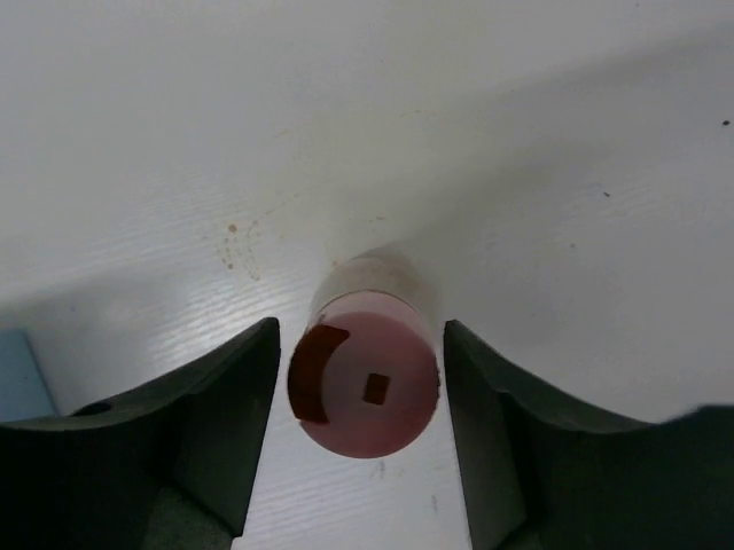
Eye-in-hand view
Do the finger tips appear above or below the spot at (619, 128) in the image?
The finger tips appear below the spot at (619, 128) in the image.
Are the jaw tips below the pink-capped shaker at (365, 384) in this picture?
No.
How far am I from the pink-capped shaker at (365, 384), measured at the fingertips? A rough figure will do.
Close to 2 cm.
